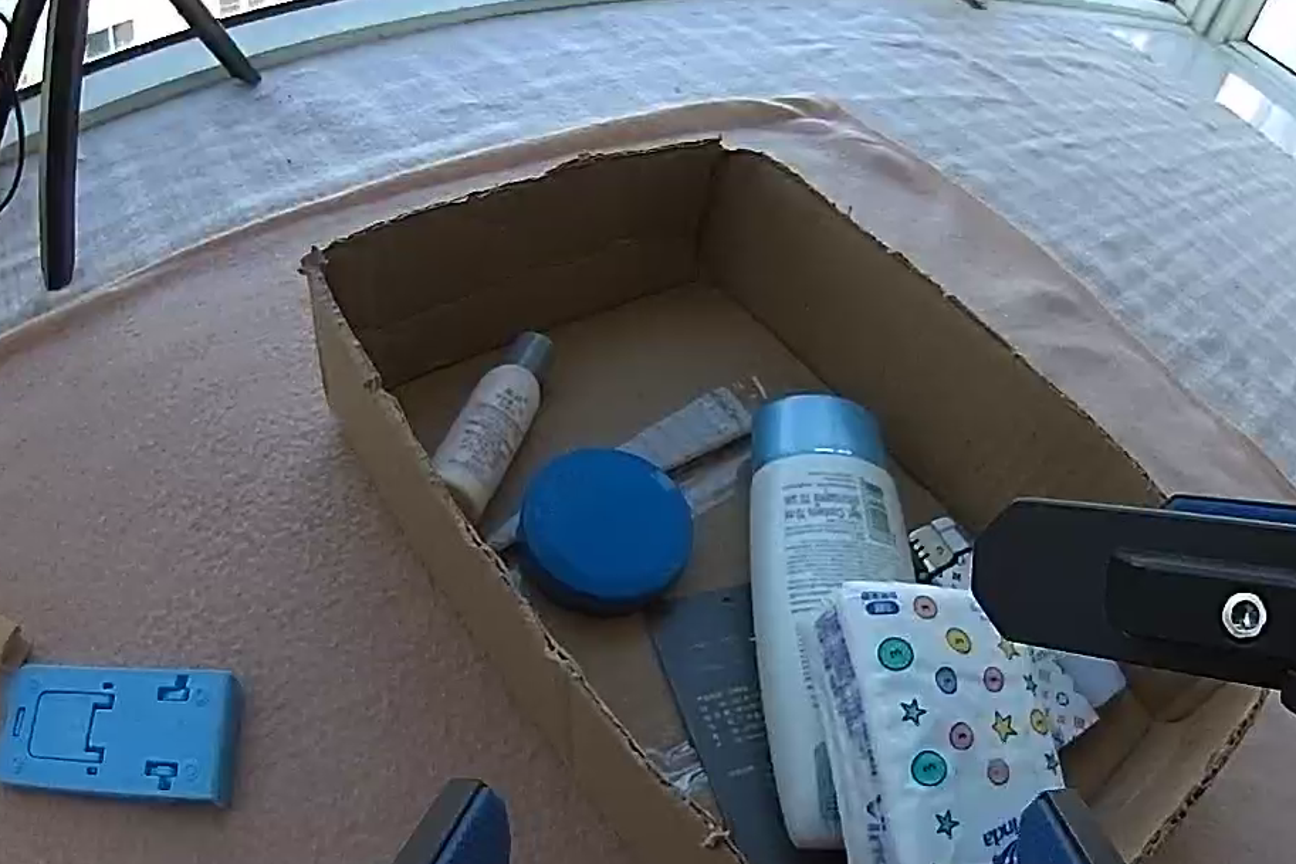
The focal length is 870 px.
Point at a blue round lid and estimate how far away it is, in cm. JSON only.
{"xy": [605, 517], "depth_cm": 24.2}
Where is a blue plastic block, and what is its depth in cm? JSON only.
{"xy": [132, 734], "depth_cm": 18.0}
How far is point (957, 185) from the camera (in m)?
0.44
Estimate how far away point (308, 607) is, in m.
0.22
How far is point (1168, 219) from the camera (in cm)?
53.5
